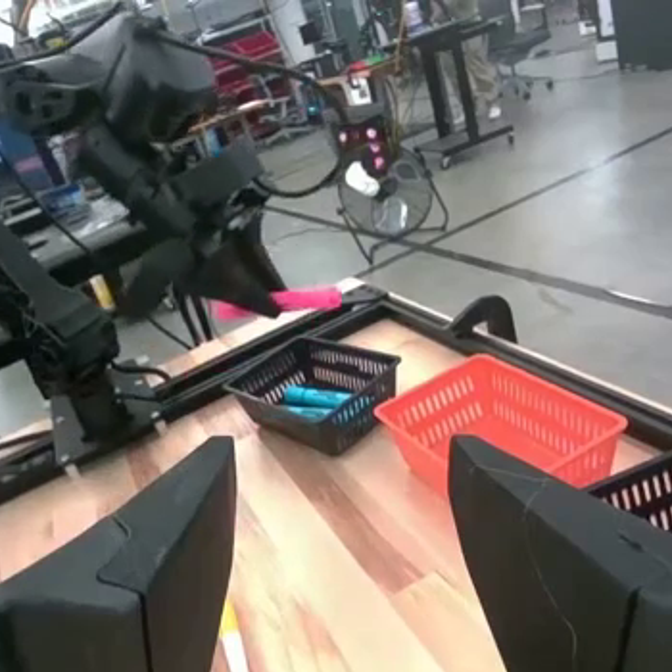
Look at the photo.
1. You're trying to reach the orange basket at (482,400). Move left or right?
Pretty sure it's right.
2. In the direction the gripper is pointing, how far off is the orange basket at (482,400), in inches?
About 15.0 inches along the axis.
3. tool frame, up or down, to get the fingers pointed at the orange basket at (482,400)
Shift down.
